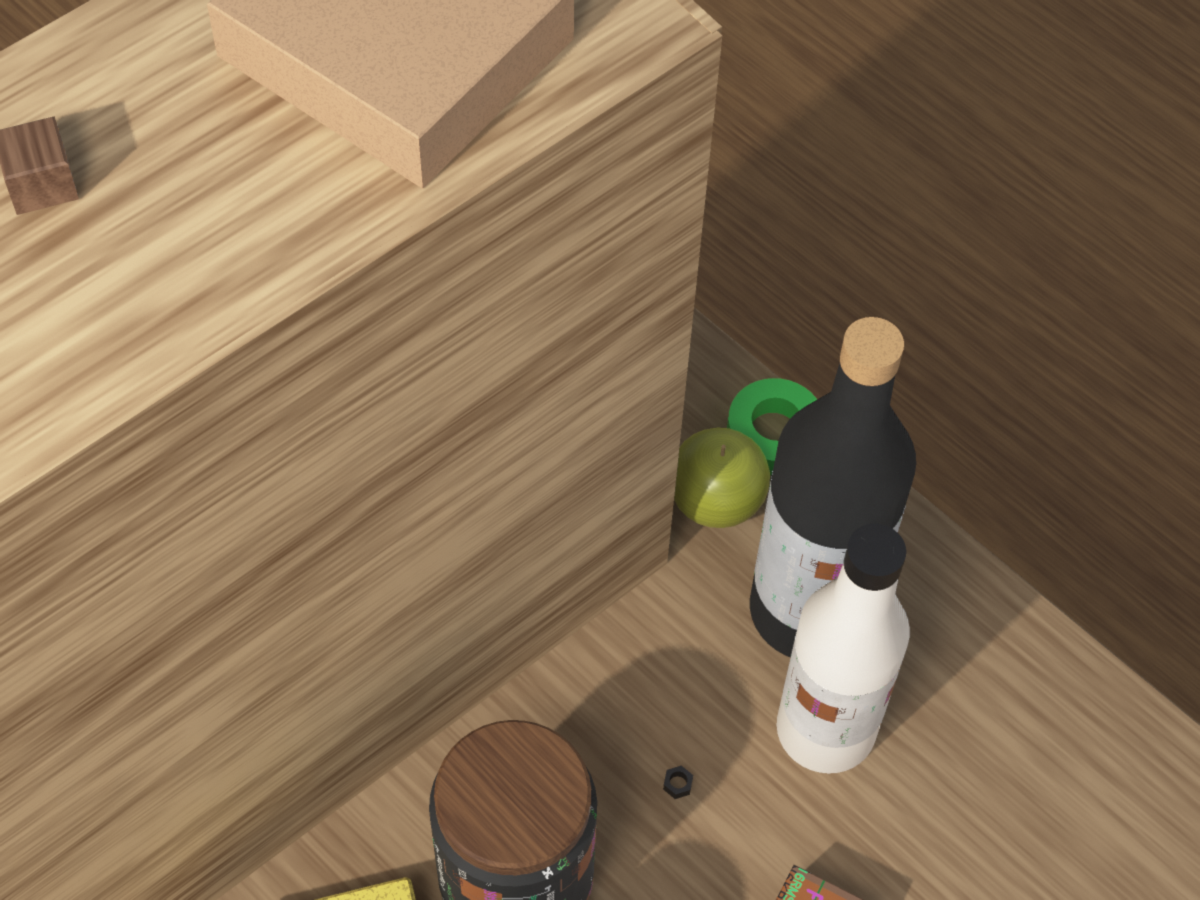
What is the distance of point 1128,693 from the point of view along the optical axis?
1326mm

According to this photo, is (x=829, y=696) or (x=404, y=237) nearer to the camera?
(x=404, y=237)

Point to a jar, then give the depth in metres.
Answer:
(514, 816), 1.141 metres

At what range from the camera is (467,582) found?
1.169 m

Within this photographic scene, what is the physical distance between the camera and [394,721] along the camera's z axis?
1241 millimetres

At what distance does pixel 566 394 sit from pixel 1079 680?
428 millimetres

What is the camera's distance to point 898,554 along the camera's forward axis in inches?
43.71

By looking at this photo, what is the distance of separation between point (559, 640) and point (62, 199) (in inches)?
21.11

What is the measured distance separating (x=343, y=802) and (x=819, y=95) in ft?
5.021

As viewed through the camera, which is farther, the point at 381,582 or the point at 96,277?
the point at 381,582

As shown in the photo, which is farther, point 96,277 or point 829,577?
point 829,577

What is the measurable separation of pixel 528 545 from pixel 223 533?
273 millimetres

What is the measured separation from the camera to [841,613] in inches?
45.38

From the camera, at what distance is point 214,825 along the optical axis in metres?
1.171

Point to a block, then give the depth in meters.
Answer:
(36, 166), 0.859 meters

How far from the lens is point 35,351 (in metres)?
0.847

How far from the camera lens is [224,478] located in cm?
91.4

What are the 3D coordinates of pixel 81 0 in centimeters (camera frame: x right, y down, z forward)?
(-63.0, -54.6, 266.1)

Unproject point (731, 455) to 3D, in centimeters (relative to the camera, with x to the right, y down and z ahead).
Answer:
(8.0, 0.3, 133.7)
